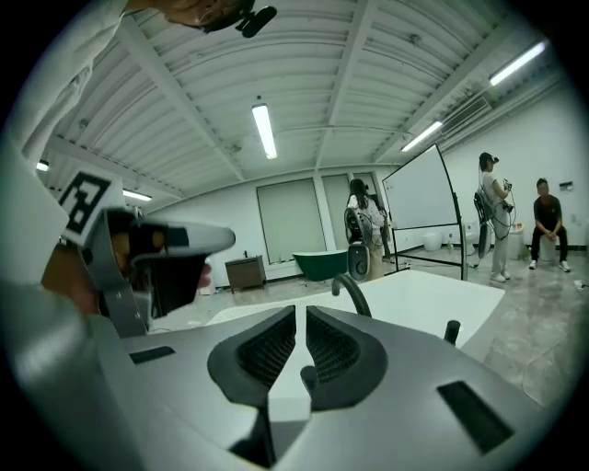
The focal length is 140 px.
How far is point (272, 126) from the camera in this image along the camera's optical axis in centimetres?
316.2

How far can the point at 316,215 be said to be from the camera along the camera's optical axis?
17.233 feet

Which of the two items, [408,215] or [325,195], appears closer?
[408,215]

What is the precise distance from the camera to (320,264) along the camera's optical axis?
3.912 meters

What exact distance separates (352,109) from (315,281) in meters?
4.955

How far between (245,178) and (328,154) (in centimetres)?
321.6

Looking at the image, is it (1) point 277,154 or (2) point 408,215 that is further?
(1) point 277,154

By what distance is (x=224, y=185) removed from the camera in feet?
16.088

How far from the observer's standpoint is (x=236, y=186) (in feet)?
16.543

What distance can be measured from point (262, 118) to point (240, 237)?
383.6 centimetres

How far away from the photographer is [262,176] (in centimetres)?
500.5

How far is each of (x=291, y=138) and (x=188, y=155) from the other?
10.394ft

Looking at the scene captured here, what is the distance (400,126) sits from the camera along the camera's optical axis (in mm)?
3214

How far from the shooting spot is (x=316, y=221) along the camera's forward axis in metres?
5.239

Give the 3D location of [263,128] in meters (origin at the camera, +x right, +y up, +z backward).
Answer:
(-0.744, 2.496, -2.753)

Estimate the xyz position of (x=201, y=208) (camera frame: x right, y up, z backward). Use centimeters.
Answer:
(-377.2, 105.4, -489.8)

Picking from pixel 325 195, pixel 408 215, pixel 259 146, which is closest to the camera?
pixel 408 215

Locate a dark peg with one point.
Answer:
(450, 330)
